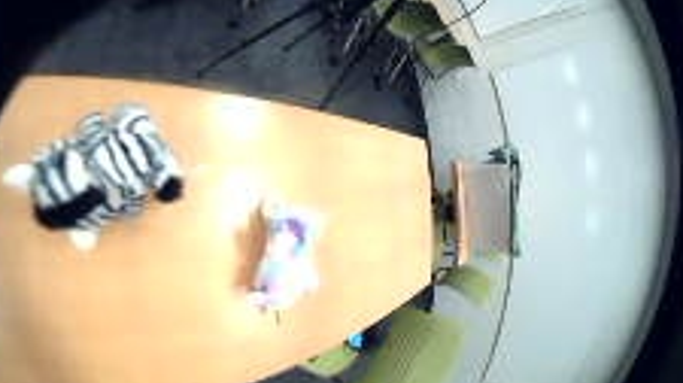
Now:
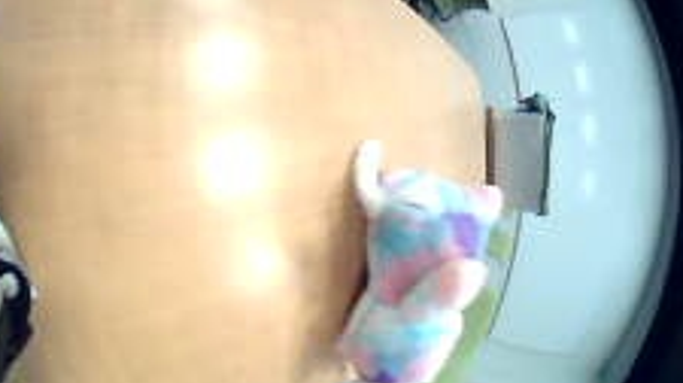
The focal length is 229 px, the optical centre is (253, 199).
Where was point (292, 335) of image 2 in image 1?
[221, 279]
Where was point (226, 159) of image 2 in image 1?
[199, 210]
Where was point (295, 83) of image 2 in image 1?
[225, 186]
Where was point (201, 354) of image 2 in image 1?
[185, 273]
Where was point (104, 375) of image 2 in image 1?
[150, 274]
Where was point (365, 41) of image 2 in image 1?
[266, 161]
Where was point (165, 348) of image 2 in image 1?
[173, 267]
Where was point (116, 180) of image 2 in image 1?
[170, 213]
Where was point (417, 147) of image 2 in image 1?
[302, 207]
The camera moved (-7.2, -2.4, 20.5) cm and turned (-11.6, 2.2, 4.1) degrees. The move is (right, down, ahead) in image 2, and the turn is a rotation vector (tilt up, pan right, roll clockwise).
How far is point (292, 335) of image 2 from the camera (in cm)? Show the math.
In image 1: (221, 279)
Lens distortion: too large to triangulate
Depth by eye ≈ 11.3 cm
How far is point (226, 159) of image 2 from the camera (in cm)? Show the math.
In image 1: (199, 210)
Lens distortion: small
Without the rotation = (199, 210) rotated by (11.6, -2.2, -4.1) degrees = (188, 168)
Disparity in x = 188 − 226 = -38 px
Pixels from centre = 188 − 253 = -65 px
Depth = (focal length × move right − pixels from centre × move ahead) / disparity = (229 × (-7.2) − (-65) × 20.5) / (-38) = (-1648.8 − (-1332.5)) / (-38) = -316.3 / (-38) = 8.3 cm
